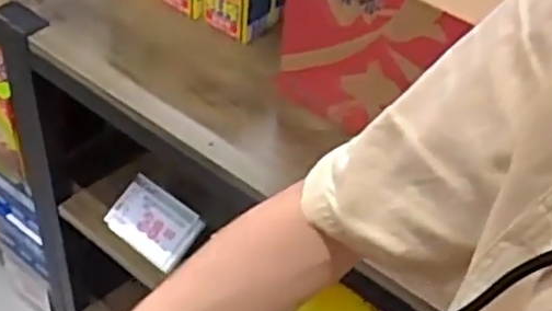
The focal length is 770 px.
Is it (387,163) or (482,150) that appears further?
(387,163)

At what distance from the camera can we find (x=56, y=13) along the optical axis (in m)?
1.22

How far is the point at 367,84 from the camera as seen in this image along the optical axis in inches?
38.40

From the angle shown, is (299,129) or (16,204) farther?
(16,204)

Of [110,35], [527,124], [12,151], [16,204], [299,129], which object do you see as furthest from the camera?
[16,204]

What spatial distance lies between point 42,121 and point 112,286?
0.44 metres

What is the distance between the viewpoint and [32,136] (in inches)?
56.38

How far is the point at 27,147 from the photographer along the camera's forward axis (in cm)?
144.3

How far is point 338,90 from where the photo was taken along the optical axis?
101.4 cm

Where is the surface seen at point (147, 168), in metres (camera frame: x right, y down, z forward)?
(-0.244, 0.024, 1.442)

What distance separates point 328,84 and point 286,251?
0.57m

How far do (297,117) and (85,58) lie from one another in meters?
0.35

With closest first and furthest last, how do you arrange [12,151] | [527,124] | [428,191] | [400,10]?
[527,124]
[428,191]
[400,10]
[12,151]

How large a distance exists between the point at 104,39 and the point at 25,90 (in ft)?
0.92

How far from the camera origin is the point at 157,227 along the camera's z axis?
1.37 meters

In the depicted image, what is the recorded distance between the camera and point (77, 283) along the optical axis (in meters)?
1.64

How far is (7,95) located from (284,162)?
619 mm

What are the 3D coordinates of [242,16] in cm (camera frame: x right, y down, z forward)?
(-5.0, -20.5, 114.0)

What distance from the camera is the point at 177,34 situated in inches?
47.67

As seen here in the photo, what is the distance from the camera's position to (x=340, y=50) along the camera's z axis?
97.1cm

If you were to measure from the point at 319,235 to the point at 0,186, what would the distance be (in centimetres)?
135.5

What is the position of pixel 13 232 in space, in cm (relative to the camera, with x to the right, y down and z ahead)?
(-61.1, 18.0, 174.2)

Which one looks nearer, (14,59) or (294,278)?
(294,278)
